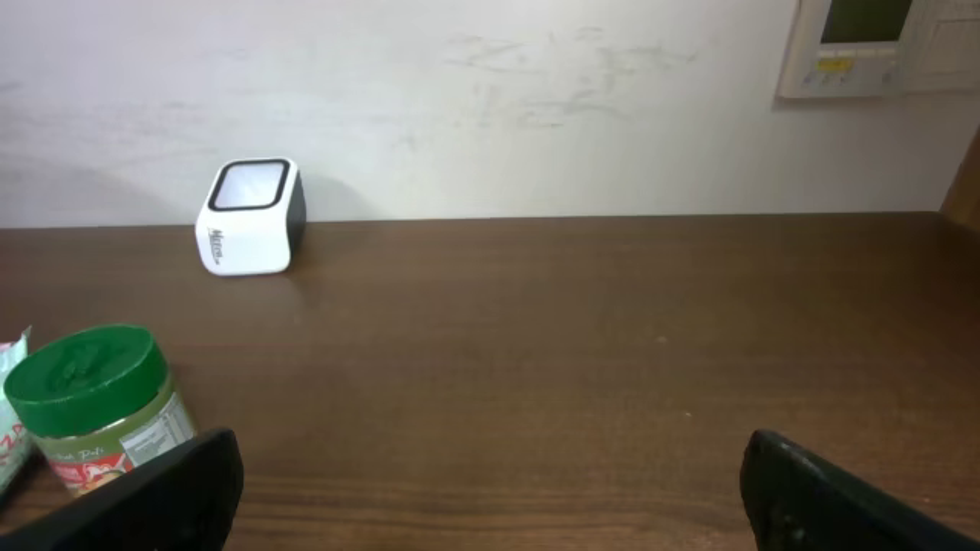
lateral correction for the jar (millimetres) ... left 193
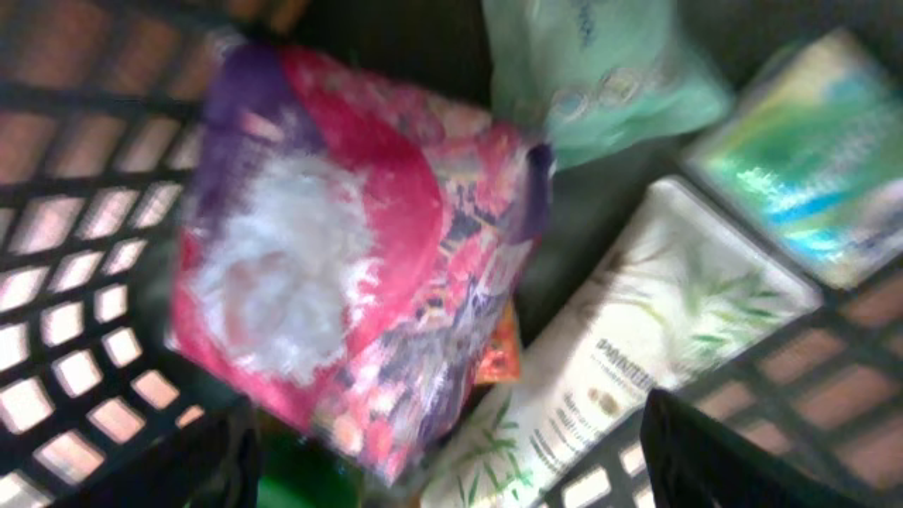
lateral correction for the packet @ (685, 297) (millimetres) ... right 90
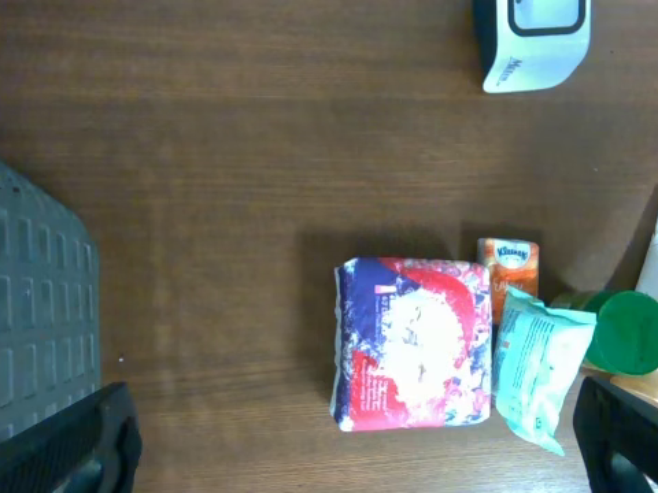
lateral correction for the grey perforated basket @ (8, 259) (millimetres) ... left 194
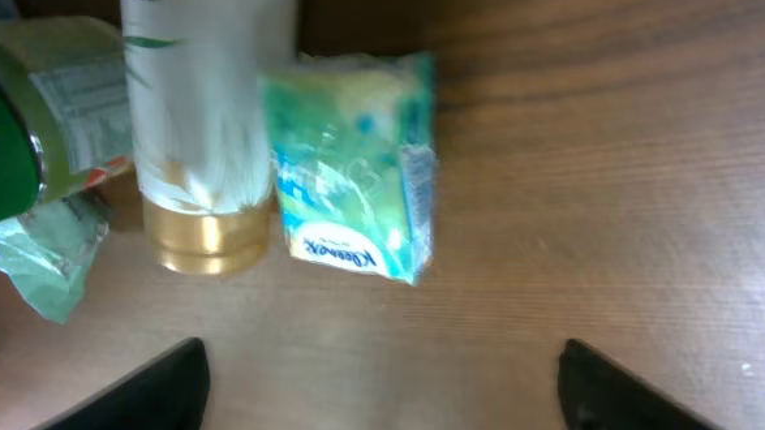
lateral correction for the bottle @ (47, 104) (millimetres) ... left 115
